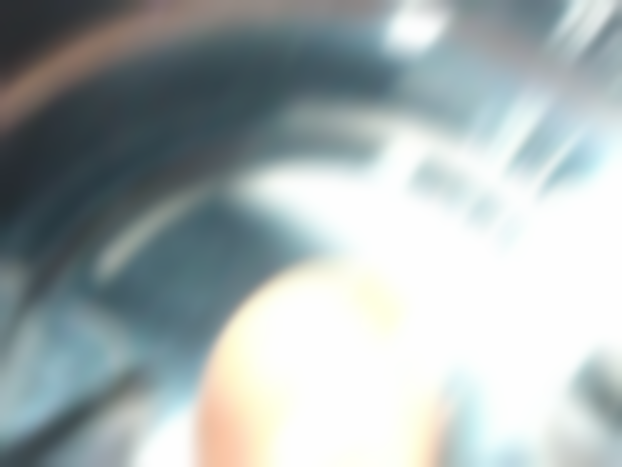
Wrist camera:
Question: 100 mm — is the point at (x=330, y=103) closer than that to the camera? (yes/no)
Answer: No.

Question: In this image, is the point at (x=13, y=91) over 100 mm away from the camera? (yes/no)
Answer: Yes.

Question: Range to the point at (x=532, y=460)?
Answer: About 183 mm.

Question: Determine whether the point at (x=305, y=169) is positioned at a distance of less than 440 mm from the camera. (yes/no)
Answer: Yes.

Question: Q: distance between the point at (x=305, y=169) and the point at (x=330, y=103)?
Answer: About 18 mm.

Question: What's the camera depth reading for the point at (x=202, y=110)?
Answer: About 196 mm.

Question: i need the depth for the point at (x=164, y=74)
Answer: About 189 mm.

